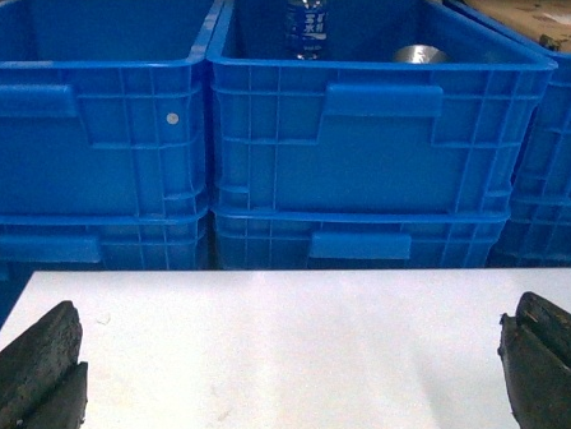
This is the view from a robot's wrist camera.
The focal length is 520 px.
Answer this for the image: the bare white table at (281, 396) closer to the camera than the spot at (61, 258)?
yes
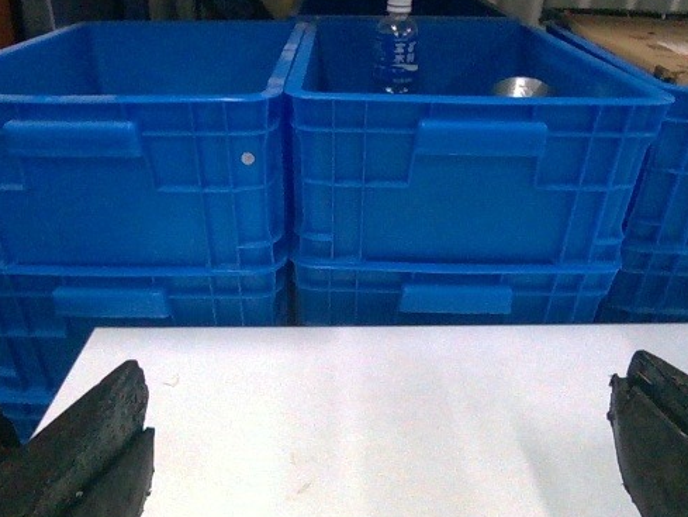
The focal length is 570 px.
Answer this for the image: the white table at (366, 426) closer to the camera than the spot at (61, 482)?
no
